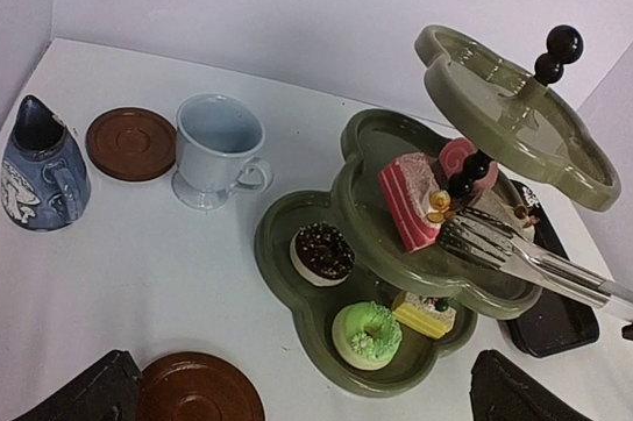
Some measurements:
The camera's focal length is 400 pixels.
What should the robot do to move the green doughnut seen at [368, 335] to where the yellow cake seen at [429, 315] is? Give the distances along the camera's left/right, up/down and forward/back.
[A] left by 6.9 cm / up by 0.9 cm / forward by 2.2 cm
[B] right by 6.9 cm / up by 0.9 cm / forward by 2.2 cm

[B]

If the green doughnut stays put, which way does the blue-grey pot seen at [44, 184] go to reach it, right or left?
[A] left
[B] right

[B]

Picture-wise, does getting the blue-grey pot seen at [44, 184] to the green doughnut require moving it down or up?
[A] down
[B] up

[A]

